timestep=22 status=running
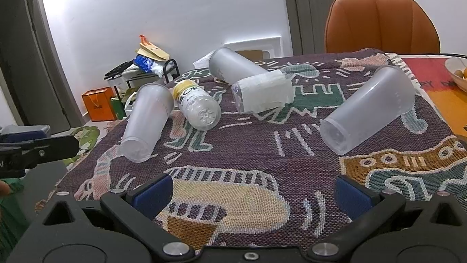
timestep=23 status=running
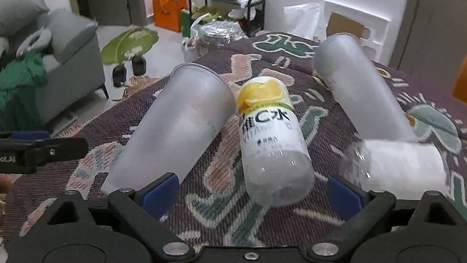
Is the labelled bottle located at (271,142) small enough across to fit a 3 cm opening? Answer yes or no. no
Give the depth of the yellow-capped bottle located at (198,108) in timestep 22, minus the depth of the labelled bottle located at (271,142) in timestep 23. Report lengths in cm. 22.5 cm
